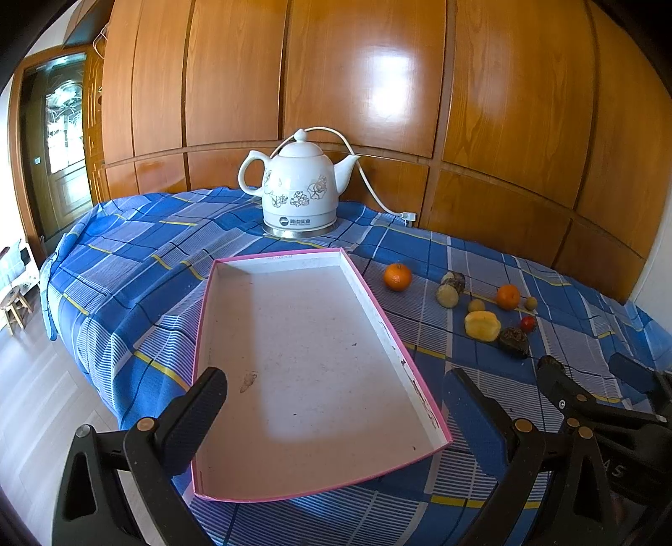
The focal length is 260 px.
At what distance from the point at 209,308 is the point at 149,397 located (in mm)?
127

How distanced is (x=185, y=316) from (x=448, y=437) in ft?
0.953

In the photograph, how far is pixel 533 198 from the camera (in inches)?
17.28

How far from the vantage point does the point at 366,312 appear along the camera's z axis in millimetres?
303

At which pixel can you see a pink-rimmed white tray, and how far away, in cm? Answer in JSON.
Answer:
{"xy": [416, 382], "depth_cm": 20.7}

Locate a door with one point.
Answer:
(63,143)

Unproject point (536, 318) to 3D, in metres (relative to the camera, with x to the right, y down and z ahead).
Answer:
(0.342, 0.043, 0.335)

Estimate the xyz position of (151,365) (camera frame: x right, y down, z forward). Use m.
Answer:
(-0.197, 0.078, 0.220)

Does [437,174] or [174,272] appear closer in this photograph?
[174,272]

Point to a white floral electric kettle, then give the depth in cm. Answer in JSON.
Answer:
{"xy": [299, 194], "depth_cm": 42.2}

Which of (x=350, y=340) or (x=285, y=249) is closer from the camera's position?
(x=350, y=340)

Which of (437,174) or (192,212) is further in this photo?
(192,212)

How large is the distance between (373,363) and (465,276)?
0.269m

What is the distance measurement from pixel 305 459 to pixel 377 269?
29.3cm

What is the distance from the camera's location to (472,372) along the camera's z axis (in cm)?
24.9

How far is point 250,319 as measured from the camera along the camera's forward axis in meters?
0.287

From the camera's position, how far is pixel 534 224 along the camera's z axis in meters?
0.469

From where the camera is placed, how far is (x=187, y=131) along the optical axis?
62.1 cm

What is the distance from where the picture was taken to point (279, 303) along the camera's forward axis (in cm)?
31.4

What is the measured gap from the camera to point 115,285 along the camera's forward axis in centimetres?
32.4
